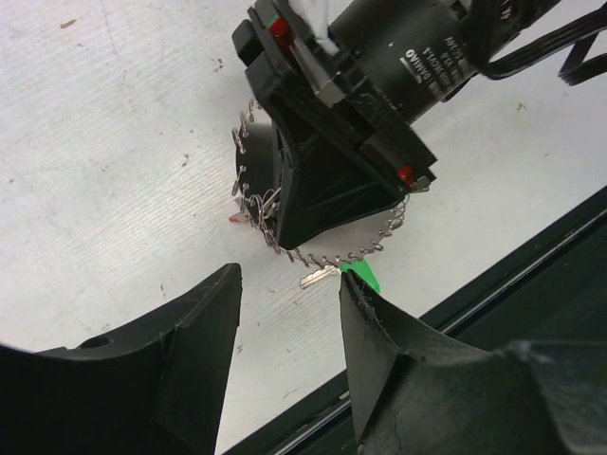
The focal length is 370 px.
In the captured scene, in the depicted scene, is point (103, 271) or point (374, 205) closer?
point (374, 205)

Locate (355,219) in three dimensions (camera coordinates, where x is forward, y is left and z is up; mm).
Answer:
(206, -30, 7)

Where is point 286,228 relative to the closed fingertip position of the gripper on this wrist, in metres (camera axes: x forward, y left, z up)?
(0.063, 0.003, 0.019)

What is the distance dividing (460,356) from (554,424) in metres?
0.036

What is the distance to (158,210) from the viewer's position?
0.947 feet

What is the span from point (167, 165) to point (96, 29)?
0.369 feet

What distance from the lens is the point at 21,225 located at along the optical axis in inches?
10.84

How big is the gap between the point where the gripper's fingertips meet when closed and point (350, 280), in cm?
3.1

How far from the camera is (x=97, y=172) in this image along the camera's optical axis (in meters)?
0.281

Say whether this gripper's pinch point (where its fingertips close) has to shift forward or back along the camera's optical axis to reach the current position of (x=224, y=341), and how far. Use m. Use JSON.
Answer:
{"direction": "back", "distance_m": 0.030}

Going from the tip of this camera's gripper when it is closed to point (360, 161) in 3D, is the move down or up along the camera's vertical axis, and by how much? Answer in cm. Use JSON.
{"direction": "up", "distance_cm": 4.8}

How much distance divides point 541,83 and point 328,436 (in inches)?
14.24

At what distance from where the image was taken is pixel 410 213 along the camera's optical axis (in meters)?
0.318

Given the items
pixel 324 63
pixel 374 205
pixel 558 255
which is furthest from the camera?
pixel 558 255

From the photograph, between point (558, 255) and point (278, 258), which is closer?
point (278, 258)

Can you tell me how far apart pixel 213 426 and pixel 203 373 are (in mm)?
24

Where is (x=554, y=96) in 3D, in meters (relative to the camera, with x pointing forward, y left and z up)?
(0.333, -0.228, 0.122)

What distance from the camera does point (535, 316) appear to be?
340mm

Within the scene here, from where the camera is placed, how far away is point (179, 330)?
8.3 cm

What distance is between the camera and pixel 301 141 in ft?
0.499

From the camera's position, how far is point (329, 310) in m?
0.312

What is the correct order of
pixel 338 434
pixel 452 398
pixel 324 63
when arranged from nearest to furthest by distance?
pixel 452 398
pixel 324 63
pixel 338 434

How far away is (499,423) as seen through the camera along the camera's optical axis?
35 mm

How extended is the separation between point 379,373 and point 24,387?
5.5 centimetres

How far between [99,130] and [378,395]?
0.948ft

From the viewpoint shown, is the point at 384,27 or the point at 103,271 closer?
the point at 384,27

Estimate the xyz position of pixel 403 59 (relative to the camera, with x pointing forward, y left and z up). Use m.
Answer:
(0.133, -0.037, 0.062)
